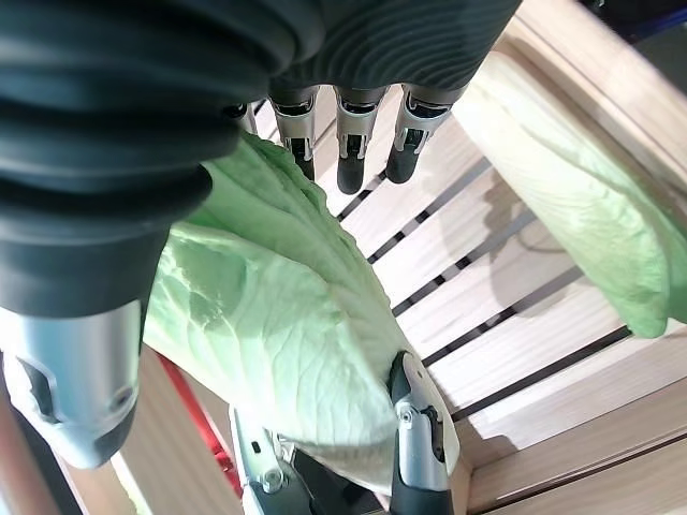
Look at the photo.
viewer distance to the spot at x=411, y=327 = 481 mm.
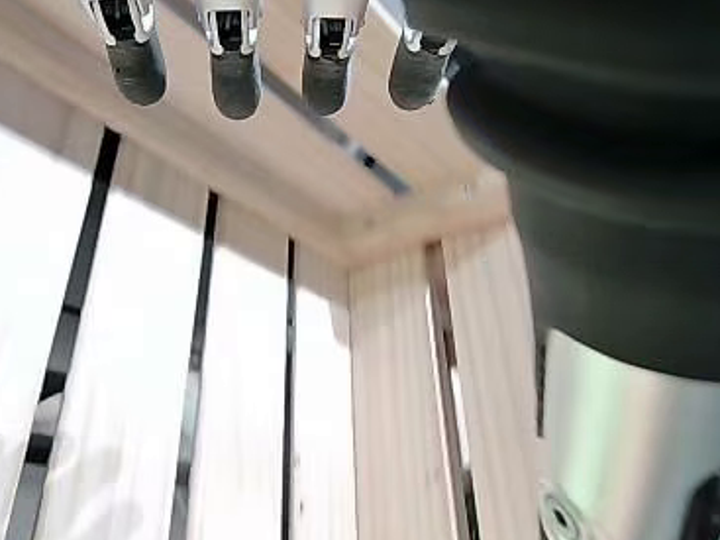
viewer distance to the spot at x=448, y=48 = 148 mm.
